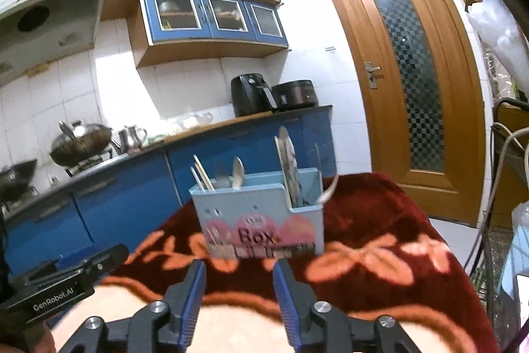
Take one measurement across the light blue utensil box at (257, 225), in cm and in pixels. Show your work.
True size ≈ 13.0 cm
Edges: (253, 173), (260, 258)
Size in pixels = √((260 − 253)² + (258 − 173)²) = 85 px
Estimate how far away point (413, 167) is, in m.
1.104
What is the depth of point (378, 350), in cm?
5.3
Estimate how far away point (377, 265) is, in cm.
23.2
